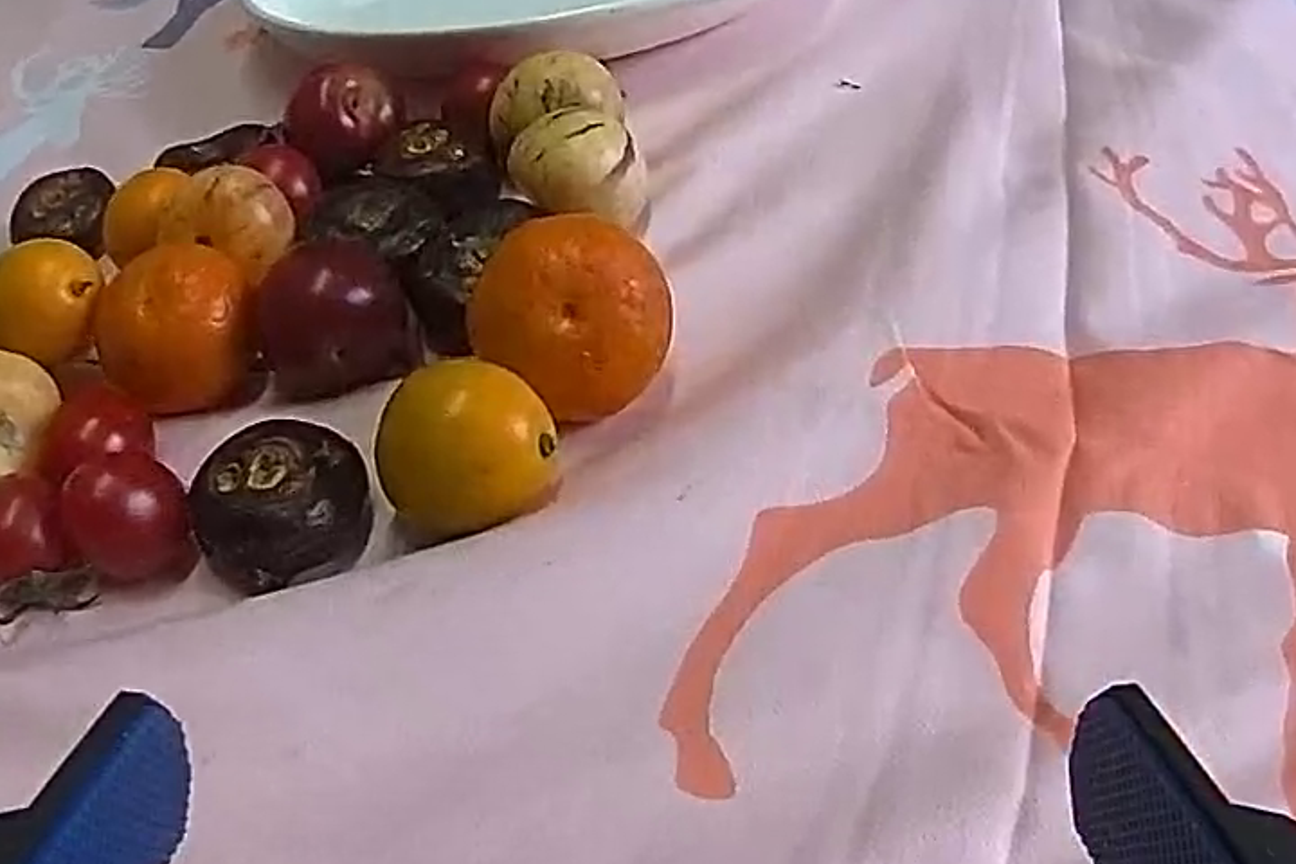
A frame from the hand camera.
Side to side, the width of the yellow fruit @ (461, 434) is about 1.5 inches.
